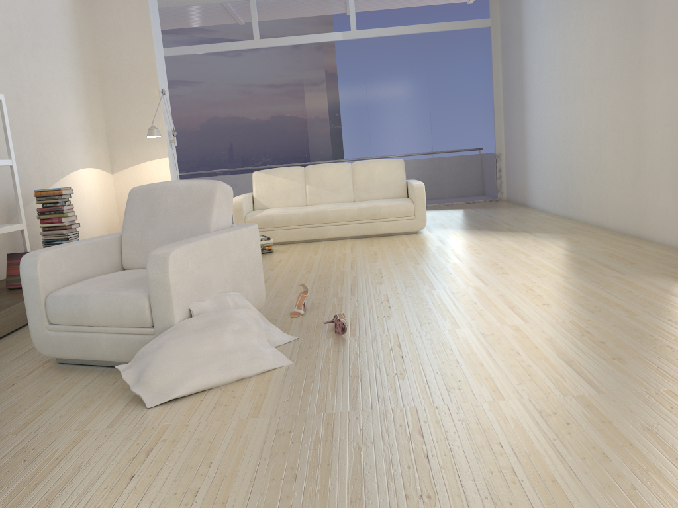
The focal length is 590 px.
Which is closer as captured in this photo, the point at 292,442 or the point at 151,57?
the point at 292,442

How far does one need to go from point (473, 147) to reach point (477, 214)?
6.45ft

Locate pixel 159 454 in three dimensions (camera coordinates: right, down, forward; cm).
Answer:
(-59, 66, 192)

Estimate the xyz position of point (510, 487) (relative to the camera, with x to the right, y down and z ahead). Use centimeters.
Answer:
(46, 63, 157)

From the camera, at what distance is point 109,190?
22.9 ft

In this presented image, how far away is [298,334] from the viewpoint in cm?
313

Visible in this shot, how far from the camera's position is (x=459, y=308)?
3.37 meters

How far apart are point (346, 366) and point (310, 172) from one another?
4799 millimetres

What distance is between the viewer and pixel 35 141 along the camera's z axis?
17.8 ft

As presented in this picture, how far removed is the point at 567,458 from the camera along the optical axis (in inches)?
66.6

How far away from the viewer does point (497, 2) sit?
9.10 m

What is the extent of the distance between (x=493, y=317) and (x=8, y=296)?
3.23 metres

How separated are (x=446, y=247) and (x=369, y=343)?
2.84 metres

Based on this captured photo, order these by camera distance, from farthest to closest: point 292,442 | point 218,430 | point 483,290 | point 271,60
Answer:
point 271,60, point 483,290, point 218,430, point 292,442

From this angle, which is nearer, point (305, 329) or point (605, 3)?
point (305, 329)

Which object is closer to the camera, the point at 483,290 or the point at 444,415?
the point at 444,415

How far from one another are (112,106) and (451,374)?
19.6 ft

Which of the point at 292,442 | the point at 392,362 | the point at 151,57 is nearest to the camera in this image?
the point at 292,442

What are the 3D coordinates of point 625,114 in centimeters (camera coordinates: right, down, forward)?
(255, -124, 523)

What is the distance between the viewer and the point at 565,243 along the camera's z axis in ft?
17.0

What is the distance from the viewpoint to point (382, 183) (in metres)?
7.04

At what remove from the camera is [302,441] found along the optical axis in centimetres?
193

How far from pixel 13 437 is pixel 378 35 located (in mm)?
8386
